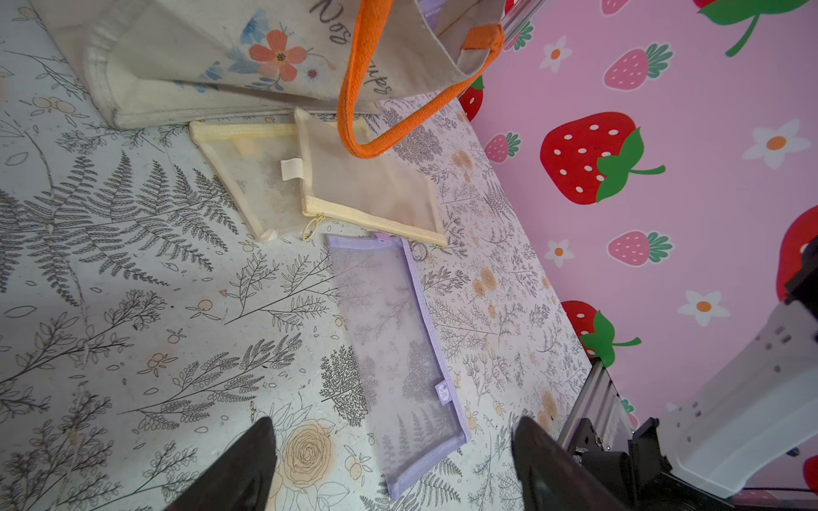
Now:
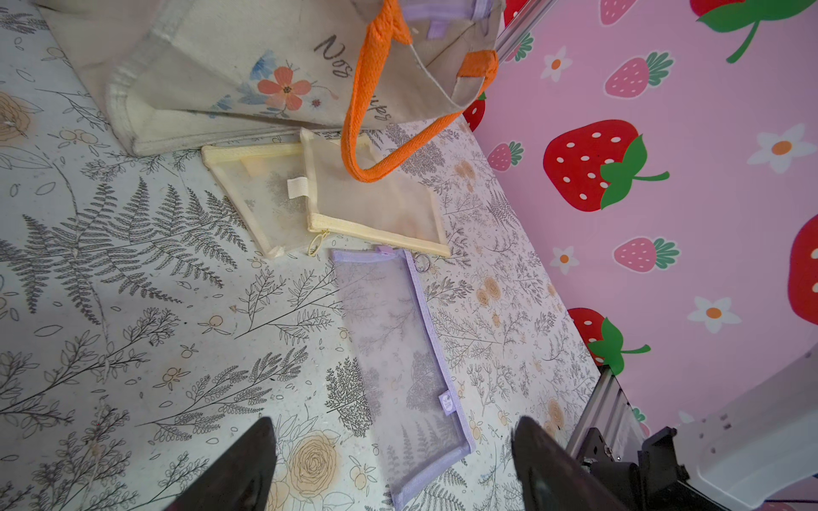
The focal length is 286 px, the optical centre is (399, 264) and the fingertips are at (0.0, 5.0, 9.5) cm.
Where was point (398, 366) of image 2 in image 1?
[395, 355]
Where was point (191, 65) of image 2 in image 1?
[176, 25]
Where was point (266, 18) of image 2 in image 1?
out of view
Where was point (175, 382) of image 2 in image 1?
[161, 368]
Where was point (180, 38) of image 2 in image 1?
out of view
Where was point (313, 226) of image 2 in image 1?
[308, 210]
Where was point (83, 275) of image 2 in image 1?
[59, 253]
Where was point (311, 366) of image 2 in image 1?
[305, 353]
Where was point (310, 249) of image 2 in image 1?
[305, 234]
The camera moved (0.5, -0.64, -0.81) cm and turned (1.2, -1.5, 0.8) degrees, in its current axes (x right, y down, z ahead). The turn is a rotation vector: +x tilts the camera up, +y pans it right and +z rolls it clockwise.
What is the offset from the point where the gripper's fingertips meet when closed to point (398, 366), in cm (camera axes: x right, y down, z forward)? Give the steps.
Same point in image 1: (395, 355)
Lens distortion: small
Corrected for the turn = (395, 355) rotated by (-1.2, 1.5, -0.8) degrees = (404, 362)
Shift in x = 404 - 398 = 6 px, too small to triangulate
Depth by eye ≈ 30.3 cm
Right of the camera ≈ -0.1 cm
Down from the camera ≈ 10.0 cm
Offset = (right, down, depth) - fingertips = (-0.1, 10.0, 30.3) - (0.0, 5.0, 9.5) = (-0.1, 5.0, 20.8) cm
Between the fingers? no
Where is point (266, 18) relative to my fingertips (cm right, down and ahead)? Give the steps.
Same point in image 1: out of view, so can't triangulate
Depth by eye ≈ 18.8 cm
Right of the camera ≈ -8.8 cm
Down from the camera ≈ -15.2 cm
Offset = (right, down, depth) - fingertips = (-8.8, -15.2, 18.8) - (0.0, 5.0, 9.5) = (-8.8, -20.2, 9.3) cm
Between the fingers? no
